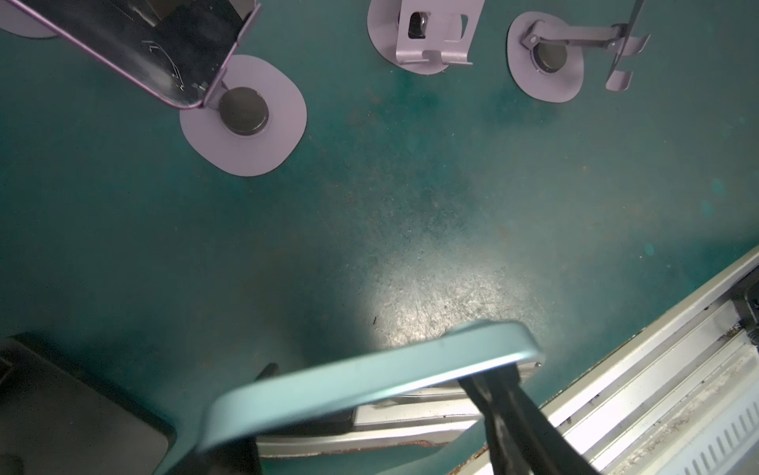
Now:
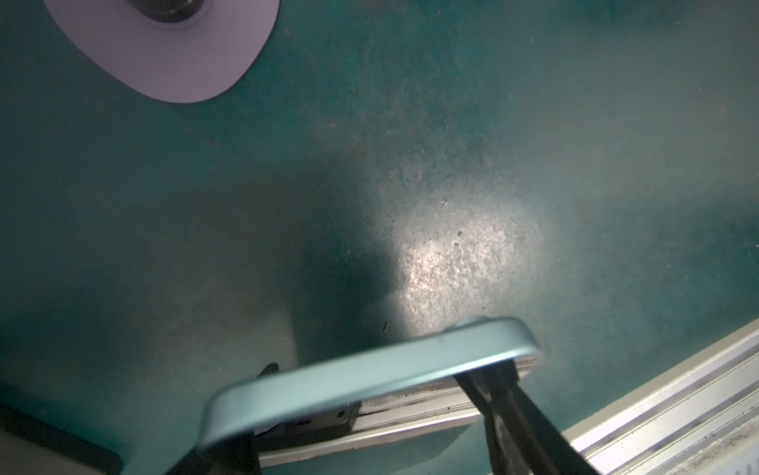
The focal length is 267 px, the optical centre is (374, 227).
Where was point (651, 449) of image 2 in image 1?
[608, 436]
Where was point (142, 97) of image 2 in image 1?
[226, 174]
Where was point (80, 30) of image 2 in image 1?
[197, 141]
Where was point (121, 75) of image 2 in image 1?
[216, 162]
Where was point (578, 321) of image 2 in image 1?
[519, 317]
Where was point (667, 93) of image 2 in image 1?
[547, 160]
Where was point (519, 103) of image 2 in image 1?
[451, 169]
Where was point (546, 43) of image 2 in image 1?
[462, 135]
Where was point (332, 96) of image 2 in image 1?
[335, 170]
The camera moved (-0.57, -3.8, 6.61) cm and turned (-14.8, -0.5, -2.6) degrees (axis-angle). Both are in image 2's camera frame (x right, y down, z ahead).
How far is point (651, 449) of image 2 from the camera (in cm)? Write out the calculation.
In image 1: (608, 436)
Lens distortion: small, but non-square pixels can throw off triangulation
Estimated depth ≈ 18.8 cm
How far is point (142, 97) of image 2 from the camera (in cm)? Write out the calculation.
In image 1: (226, 174)
Lens distortion: small, but non-square pixels can throw off triangulation
Estimated depth ≈ 11.1 cm
